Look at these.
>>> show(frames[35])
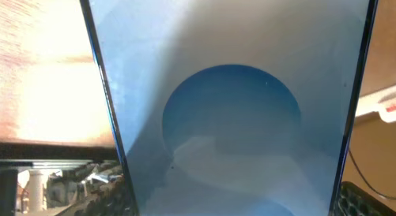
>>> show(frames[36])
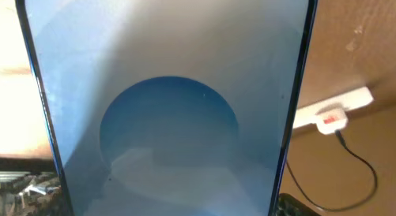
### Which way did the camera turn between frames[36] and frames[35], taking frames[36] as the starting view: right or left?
Left.

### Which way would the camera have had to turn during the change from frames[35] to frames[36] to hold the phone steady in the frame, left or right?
Left.

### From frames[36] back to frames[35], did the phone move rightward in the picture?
Yes.

